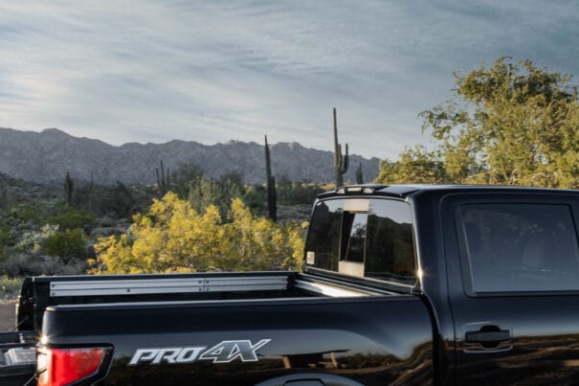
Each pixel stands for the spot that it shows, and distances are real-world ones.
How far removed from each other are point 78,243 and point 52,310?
2500 centimetres

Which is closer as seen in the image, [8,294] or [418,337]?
[418,337]

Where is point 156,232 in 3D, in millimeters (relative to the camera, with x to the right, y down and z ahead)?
(-2629, 810, 16657)

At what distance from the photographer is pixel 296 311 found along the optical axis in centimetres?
390

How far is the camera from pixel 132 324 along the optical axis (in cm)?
366

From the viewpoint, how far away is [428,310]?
4.13 meters

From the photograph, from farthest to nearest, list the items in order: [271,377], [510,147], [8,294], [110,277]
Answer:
[510,147]
[8,294]
[110,277]
[271,377]

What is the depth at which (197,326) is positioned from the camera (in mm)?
3733

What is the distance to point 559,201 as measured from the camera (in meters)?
4.66

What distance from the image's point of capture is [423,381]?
404cm

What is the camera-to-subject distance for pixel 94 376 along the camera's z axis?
11.8 feet

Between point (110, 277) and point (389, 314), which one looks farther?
point (110, 277)

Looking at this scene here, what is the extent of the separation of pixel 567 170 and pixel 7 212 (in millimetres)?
28479

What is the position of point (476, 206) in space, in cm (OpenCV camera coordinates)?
(103, 8, 450)

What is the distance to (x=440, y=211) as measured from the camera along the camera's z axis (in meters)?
4.39

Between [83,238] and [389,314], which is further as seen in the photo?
[83,238]

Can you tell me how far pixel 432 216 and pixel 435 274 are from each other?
0.33 metres

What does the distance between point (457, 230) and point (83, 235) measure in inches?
1030

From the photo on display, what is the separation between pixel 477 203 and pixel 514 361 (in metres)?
0.89

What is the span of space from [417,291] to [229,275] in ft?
5.77

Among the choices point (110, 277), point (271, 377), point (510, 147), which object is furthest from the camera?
point (510, 147)

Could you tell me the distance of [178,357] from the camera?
12.1ft

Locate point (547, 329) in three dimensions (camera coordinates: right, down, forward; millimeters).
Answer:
(1374, 720, 4261)
